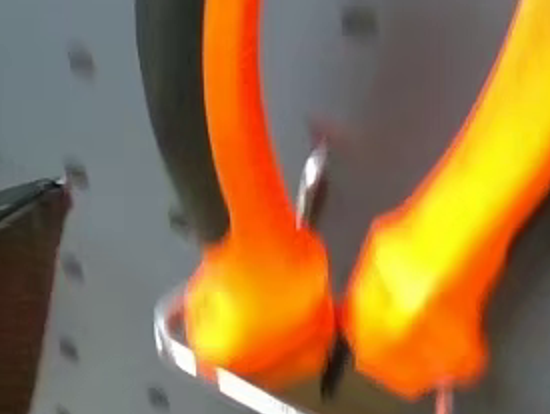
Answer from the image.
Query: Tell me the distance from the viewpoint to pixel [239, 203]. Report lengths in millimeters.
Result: approximately 101 millimeters
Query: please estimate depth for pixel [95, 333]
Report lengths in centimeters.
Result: approximately 17.9 centimeters
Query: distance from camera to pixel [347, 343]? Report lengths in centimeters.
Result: approximately 13.6 centimeters
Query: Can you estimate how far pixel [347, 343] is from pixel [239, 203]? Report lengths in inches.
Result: approximately 1.8 inches
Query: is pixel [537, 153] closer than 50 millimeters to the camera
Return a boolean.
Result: false
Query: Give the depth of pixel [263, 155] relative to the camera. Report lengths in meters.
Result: approximately 0.100 meters
